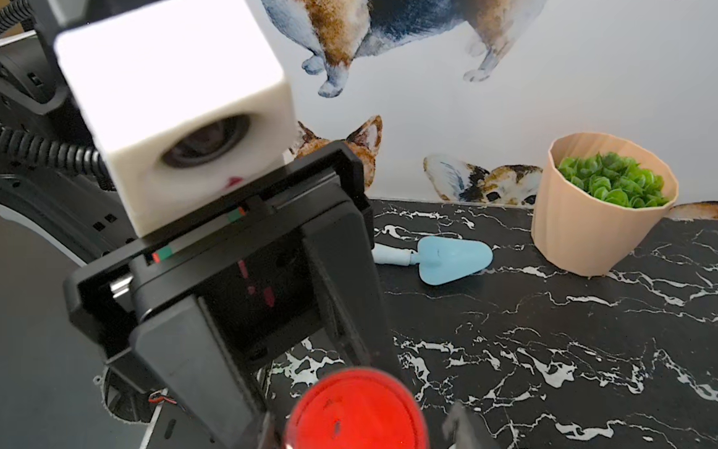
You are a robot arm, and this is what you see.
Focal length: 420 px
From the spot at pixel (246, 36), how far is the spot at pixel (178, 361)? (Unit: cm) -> 8 centimetres
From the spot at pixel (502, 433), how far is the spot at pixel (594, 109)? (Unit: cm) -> 39 centimetres
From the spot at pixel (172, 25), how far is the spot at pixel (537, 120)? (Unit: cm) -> 57 centimetres
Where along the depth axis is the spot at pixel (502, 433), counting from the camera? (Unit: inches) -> 15 inches
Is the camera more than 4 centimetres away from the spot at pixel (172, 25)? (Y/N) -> Y
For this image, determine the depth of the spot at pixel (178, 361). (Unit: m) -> 0.11 metres
